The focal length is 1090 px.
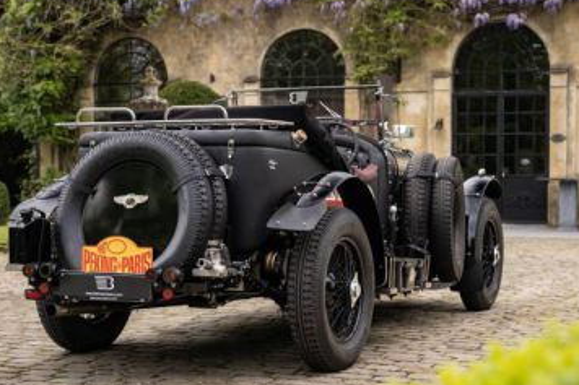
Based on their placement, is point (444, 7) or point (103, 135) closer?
point (103, 135)

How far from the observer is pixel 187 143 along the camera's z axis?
5.99m

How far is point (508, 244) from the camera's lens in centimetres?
1577

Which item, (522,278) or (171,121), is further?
(522,278)

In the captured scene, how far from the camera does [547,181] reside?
1977cm

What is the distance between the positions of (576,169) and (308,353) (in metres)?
14.5

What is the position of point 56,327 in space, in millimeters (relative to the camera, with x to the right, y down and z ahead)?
(-1440, 833, 6717)

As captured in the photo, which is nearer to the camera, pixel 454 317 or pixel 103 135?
pixel 103 135

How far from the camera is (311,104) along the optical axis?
6.62m

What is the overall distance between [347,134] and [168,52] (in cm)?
1550

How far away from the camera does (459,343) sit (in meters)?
7.06

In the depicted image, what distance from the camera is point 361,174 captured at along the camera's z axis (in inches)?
279

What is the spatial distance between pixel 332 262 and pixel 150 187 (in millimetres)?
1130

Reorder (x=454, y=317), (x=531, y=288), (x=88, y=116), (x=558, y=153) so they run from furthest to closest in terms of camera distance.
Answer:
(x=88, y=116), (x=558, y=153), (x=531, y=288), (x=454, y=317)

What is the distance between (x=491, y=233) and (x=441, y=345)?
2.10 metres

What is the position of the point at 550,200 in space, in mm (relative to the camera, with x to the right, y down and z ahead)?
(4691, 146, 19489)

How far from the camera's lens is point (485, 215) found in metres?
8.59

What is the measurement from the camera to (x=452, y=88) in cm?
2043

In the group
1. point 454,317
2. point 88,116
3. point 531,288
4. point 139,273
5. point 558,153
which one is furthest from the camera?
point 88,116

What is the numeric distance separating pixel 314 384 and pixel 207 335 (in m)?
2.03

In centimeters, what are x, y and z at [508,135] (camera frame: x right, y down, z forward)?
(405, -105, 2011)

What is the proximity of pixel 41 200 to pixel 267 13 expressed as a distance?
15.6 m

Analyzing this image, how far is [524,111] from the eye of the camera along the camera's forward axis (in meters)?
20.0
